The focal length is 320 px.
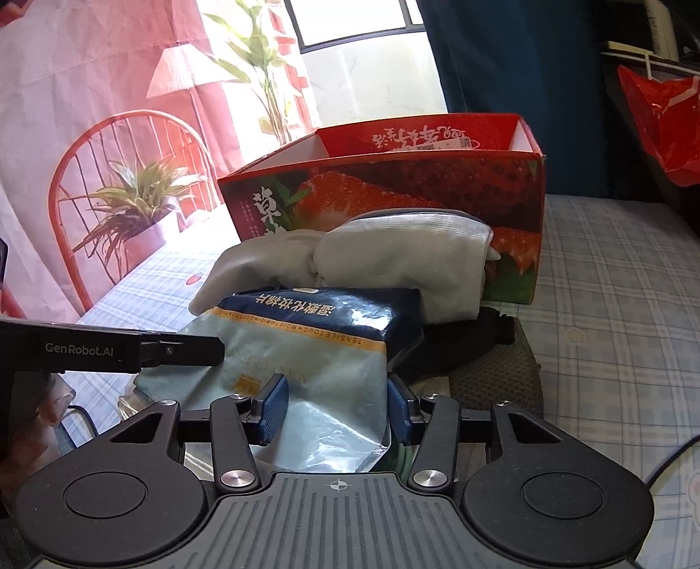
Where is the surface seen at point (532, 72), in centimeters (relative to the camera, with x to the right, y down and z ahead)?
(28.6, -33.7, 31.4)

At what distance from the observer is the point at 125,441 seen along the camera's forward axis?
0.07 m

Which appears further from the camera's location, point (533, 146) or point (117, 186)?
point (117, 186)

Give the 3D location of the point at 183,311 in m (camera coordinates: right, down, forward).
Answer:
(-0.187, 0.007, 0.376)

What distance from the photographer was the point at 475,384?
176 millimetres

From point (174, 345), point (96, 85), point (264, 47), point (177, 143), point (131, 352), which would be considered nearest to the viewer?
point (131, 352)

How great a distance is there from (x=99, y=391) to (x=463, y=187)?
0.41 m

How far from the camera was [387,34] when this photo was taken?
1.47 meters

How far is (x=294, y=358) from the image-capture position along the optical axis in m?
0.16

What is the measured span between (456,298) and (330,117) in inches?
80.69

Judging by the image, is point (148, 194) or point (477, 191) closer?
point (477, 191)

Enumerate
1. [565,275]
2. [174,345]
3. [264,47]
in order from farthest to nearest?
[264,47] > [565,275] > [174,345]

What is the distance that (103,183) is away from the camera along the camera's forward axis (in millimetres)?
478

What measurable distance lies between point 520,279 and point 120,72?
0.76m

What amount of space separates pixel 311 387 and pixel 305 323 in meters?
0.04

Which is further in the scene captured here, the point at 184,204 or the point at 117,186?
the point at 184,204

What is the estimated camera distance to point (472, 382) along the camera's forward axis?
6.99 inches

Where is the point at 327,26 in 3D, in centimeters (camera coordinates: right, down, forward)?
(-4.1, -181.0, 153.6)

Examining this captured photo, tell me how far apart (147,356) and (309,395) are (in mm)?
84

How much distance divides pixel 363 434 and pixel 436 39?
0.54 metres

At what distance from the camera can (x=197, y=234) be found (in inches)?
23.37

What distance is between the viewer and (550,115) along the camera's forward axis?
346mm

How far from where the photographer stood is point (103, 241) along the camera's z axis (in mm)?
507
